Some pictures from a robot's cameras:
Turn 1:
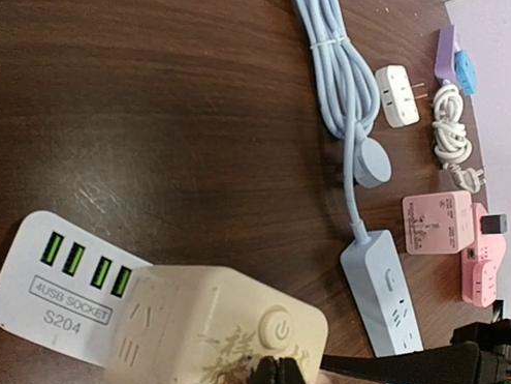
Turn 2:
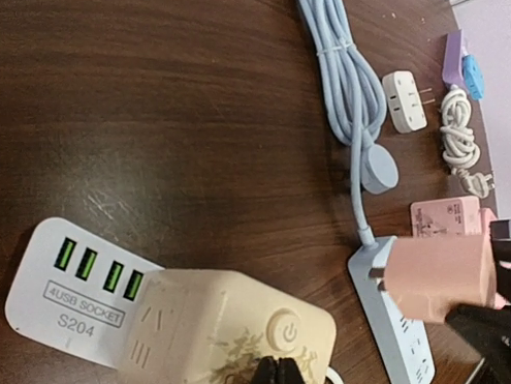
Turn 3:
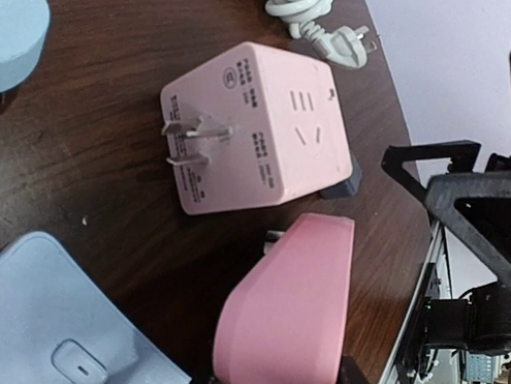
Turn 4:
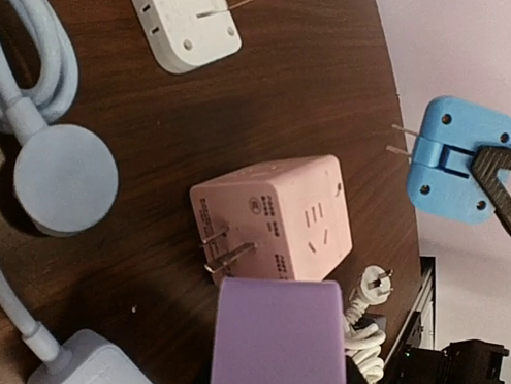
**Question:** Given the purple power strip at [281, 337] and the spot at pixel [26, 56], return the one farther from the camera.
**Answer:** the spot at pixel [26, 56]

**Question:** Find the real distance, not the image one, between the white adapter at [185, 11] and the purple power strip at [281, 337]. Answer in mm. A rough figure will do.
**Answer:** 159 mm

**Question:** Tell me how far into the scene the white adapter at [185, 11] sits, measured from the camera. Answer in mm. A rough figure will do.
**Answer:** 161 mm

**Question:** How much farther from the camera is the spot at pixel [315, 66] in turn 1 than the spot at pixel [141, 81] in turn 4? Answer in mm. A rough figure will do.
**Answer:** 97 mm

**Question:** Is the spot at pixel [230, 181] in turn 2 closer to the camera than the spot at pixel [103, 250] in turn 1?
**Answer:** nope

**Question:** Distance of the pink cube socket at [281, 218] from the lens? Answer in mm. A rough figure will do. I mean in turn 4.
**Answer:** 147 mm

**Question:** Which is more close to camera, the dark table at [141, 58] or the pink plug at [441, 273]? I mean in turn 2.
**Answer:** the pink plug

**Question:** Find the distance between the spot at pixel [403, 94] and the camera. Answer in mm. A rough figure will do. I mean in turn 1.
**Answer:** 334 mm

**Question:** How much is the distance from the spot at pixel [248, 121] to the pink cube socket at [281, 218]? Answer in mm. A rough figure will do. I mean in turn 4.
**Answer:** 93 mm

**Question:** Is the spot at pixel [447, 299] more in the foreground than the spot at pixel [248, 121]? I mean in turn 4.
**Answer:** nope

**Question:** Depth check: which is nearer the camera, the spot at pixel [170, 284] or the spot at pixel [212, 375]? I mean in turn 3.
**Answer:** the spot at pixel [212, 375]

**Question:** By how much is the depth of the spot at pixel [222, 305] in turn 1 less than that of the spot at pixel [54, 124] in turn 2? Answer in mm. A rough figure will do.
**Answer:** 58 mm

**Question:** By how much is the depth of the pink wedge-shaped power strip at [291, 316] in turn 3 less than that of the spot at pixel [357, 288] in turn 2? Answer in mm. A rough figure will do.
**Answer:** 183 mm

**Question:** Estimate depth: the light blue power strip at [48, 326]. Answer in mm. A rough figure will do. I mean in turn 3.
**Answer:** 81 mm

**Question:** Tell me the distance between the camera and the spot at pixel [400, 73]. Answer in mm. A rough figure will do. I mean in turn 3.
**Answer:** 472 mm

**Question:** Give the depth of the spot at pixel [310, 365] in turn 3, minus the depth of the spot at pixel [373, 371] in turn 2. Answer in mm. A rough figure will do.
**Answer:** -198 mm

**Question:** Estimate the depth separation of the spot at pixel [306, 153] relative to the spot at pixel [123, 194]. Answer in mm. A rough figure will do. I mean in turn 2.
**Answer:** 82 mm

